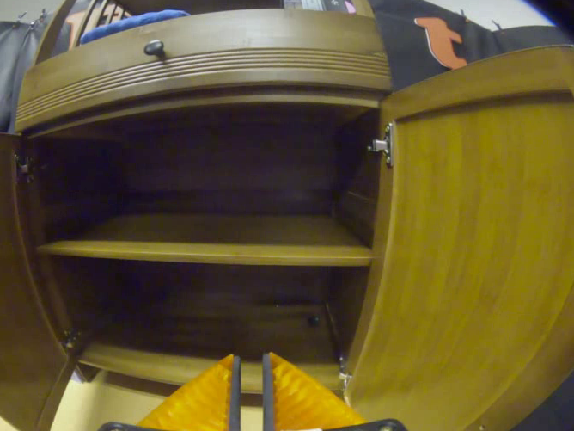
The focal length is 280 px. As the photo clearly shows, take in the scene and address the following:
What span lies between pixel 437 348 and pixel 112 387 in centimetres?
62.1

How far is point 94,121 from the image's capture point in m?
0.273

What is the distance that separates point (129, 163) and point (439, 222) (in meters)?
0.598

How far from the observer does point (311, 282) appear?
2.250ft

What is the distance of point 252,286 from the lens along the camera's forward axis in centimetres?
68.2

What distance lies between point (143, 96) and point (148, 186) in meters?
0.337

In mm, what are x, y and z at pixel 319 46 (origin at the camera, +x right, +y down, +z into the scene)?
(45, -221, 262)

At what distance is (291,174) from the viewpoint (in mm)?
559

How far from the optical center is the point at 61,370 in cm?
27.3

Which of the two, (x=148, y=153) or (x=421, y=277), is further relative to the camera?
(x=148, y=153)

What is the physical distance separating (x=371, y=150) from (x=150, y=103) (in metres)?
0.270

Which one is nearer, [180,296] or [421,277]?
[421,277]

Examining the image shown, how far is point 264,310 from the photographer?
65.4 centimetres

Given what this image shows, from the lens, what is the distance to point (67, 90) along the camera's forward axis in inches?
9.79

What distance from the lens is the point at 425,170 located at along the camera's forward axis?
0.224m

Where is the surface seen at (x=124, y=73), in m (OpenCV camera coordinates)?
(-0.186, -0.207, 0.253)

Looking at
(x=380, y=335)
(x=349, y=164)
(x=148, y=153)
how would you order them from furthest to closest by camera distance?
(x=148, y=153)
(x=349, y=164)
(x=380, y=335)

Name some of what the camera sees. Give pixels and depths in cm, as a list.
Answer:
- shoe cabinet [211, 67]: 25.7 cm
